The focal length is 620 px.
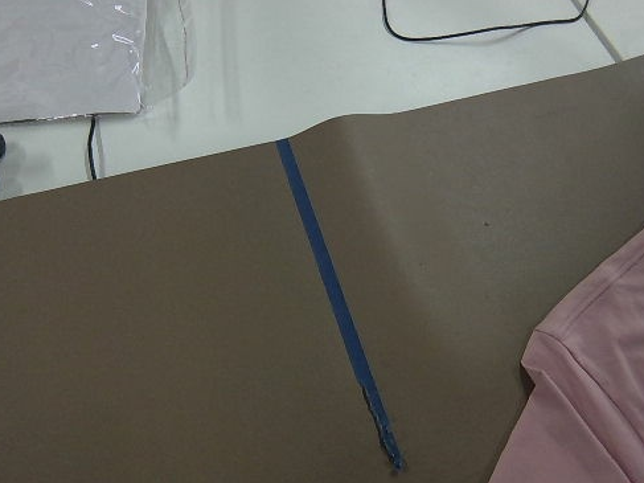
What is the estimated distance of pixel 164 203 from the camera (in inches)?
17.56

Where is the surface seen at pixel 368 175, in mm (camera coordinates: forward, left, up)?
(459, -35, 49)

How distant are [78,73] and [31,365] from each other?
1.196ft

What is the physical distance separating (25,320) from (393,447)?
0.245 m

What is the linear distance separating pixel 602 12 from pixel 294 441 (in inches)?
24.96

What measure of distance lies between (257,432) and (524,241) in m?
0.225

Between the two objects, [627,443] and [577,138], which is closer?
[627,443]

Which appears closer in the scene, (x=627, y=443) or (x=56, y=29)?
(x=627, y=443)

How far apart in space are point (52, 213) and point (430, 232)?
0.267 meters

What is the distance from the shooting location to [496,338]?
0.396 m

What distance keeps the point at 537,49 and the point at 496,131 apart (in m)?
0.262

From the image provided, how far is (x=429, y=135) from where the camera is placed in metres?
0.480

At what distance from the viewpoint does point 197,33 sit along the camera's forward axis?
68.4 centimetres

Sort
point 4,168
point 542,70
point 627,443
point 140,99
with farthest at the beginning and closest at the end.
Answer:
1. point 542,70
2. point 140,99
3. point 4,168
4. point 627,443

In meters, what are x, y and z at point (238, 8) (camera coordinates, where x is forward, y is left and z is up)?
(0.707, 0.095, 0.265)

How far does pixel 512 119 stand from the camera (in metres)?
0.490

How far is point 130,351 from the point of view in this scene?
39.0 cm

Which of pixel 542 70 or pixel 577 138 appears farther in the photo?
pixel 542 70

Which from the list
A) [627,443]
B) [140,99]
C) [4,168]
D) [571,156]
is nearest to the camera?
[627,443]

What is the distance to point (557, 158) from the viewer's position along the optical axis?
18.54 inches

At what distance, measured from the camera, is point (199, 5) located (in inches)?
27.85

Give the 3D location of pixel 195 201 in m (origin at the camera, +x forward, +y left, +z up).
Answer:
(0.447, 0.091, 0.029)

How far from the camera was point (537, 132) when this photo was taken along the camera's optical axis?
484 millimetres
